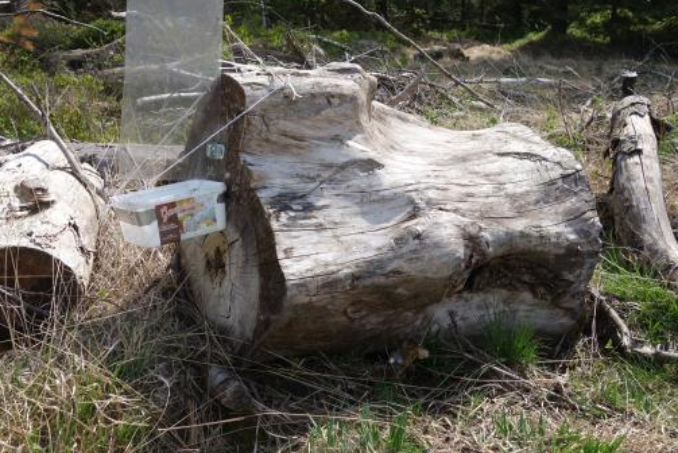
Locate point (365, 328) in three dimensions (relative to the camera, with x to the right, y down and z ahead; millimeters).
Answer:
(101, 377, 2720)

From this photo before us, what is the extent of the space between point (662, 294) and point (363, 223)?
5.11 feet

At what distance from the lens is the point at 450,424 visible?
257 cm

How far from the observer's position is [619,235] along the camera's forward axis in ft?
12.8

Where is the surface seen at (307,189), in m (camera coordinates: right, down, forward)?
(-0.11, -0.13, 2.64)

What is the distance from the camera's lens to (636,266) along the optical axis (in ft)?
11.8

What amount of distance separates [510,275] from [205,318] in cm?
125

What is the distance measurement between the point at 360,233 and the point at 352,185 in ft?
0.68

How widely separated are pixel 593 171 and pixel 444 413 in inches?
104

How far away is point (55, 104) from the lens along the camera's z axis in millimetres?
6148

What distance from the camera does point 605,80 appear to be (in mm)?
9182

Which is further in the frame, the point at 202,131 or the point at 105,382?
the point at 202,131

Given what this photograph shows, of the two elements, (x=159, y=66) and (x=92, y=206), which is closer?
(x=159, y=66)

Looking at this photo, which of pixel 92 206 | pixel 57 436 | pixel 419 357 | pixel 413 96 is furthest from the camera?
pixel 413 96

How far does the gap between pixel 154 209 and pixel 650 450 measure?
186cm

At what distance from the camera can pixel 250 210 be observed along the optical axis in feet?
8.63

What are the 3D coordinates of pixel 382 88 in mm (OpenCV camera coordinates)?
(401, -1284, 6765)

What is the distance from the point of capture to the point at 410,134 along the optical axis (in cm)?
333

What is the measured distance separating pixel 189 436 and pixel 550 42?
14.4 metres

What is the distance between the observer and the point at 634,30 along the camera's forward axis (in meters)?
14.4

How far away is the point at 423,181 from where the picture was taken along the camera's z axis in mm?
2842

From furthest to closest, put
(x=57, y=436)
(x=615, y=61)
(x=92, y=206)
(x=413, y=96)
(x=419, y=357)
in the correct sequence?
(x=615, y=61)
(x=413, y=96)
(x=92, y=206)
(x=419, y=357)
(x=57, y=436)

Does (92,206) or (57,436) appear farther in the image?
(92,206)
